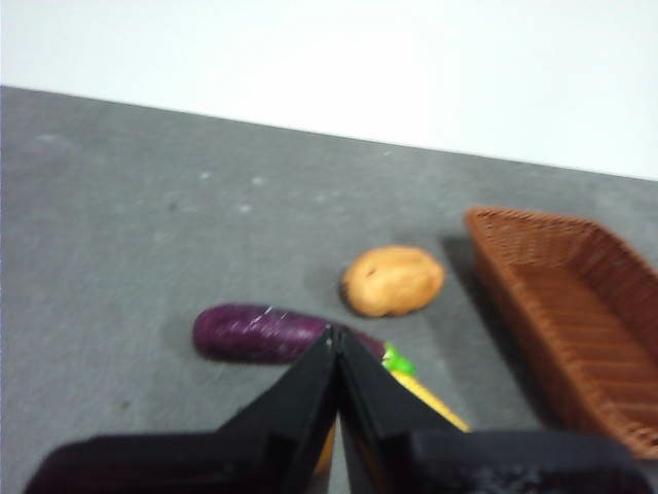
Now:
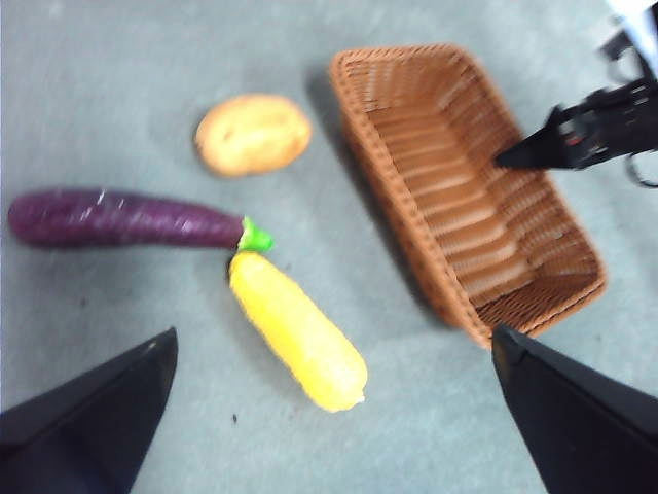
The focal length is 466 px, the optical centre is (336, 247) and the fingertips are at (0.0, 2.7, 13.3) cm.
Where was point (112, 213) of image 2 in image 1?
[276, 321]
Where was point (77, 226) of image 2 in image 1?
[248, 331]
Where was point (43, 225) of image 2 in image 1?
[221, 330]
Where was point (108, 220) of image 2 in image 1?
[273, 327]
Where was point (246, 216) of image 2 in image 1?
[388, 341]
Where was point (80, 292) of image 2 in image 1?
[238, 401]
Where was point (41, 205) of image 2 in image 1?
[221, 312]
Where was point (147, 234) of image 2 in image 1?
[301, 345]
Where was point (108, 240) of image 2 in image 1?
[268, 352]
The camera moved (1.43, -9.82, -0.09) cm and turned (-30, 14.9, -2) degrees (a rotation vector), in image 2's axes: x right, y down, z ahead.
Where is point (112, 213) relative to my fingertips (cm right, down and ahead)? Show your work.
Same point in image 1: (276, 321)
Lens distortion: small
With the camera's turn undone = (276, 321) rotated by (30, -14.9, 2) degrees = (136, 58)
Shift in y = 58 − 213 = -155 px
Pixels from centre = 58 − 247 = -189 px
Depth = (focal length × move down − pixels from centre × move ahead) / shift = (466 × (-9.82) − (-189) × (-0.09)) / (-155) = (-4576.12 − 17.01) / (-155) = -4593.13 / (-155) = 29.6 cm
Right of the camera = (x − centre x) × depth / focal length = (112 − 336) × 29.6 / 466 = -14.2 cm
Down from the camera = (y − centre y) × depth / focal length = (213 − 247) × 29.6 / 466 = -2.2 cm
From the fingertips = (right, down, depth) − fingertips = (-14.2, -2.2, 29.6) − (0.0, 2.7, 13.3) = (-14.2, -4.9, 16.3) cm
Between the fingers? no
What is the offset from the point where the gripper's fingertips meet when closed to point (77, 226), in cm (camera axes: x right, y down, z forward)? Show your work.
Same point in image 1: (248, 331)
Lens distortion: small
With the camera's turn undone = (248, 331) rotated by (30, -14.9, 2) degrees = (103, 68)
Shift in y = 68 − 226 = -158 px
Pixels from centre = 68 − 247 = -179 px
Depth = (focal length × move down − pixels from centre × move ahead) / shift = (466 × (-9.82) − (-179) × (-0.09)) / (-158) = (-4576.12 − 16.11) / (-158) = -4592.23 / (-158) = 29.1 cm
Right of the camera = (x − centre x) × depth / focal length = (77 − 336) × 29.1 / 466 = -16.2 cm
Down from the camera = (y − centre y) × depth / focal length = (226 − 247) × 29.1 / 466 = -1.3 cm
From the fingertips = (right, down, depth) − fingertips = (-16.2, -1.3, 29.1) − (0.0, 2.7, 13.3) = (-16.2, -4.0, 15.8) cm
Between the fingers? no
